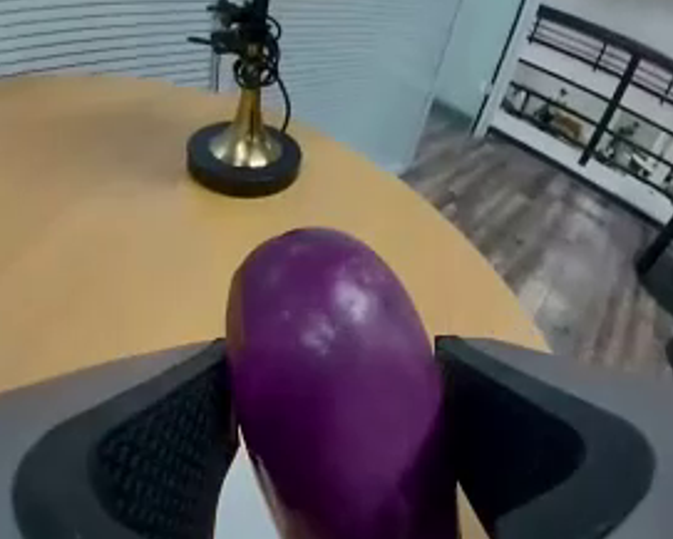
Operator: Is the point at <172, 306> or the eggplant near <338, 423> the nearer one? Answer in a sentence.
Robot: Weighing the point at <172, 306> against the eggplant near <338, 423> for camera distance, the nearer is the eggplant near <338, 423>.
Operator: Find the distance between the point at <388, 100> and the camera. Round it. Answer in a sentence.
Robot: The image puts the point at <388, 100> at a depth of 1.35m.
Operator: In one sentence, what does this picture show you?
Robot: It shows a glossy purple, eggplant-like object held between two dark gripper fingers over a light wooden table in an indoor room.
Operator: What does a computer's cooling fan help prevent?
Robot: Overheating of its components.
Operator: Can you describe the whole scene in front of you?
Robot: My gripper is holding a shiny purple object that looks like an eggplant above a round-edged, light wood-coloured table. Further back on the table is a brass-coloured stand on a round black base, with black cables wound around its upper part. Beyond the table there are pale panels with horizontal lines, a wood-look floor and a white and black unit against the wall.
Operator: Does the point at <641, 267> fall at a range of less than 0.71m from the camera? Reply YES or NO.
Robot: NO.
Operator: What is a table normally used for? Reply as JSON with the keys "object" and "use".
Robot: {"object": "table", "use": "holding things up on a flat surface for working, eating or display"}
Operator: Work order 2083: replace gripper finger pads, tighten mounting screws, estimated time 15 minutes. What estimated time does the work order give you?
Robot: The work order gives an estimated time of 15 minutes.
